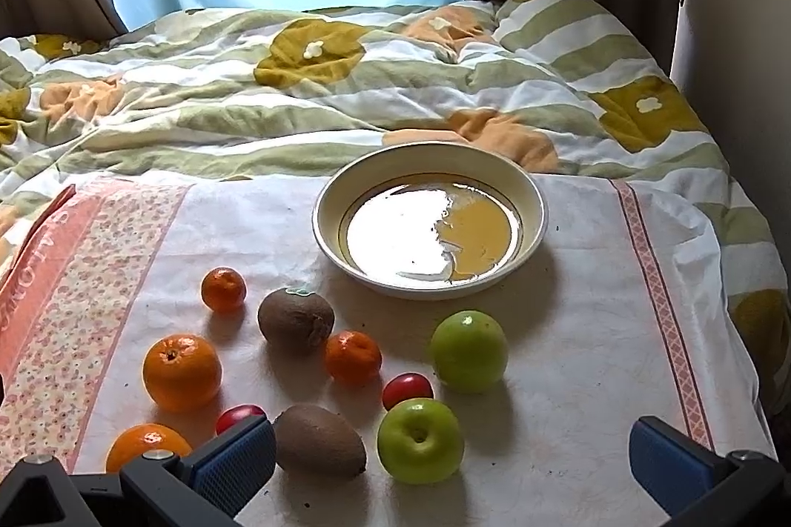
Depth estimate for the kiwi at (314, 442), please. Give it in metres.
0.323 m
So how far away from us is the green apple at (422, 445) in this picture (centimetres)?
31.3 cm
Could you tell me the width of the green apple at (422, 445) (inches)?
2.0 in
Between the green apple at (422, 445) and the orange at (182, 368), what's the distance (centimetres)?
17.6 cm
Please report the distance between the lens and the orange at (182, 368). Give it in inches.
13.8 in
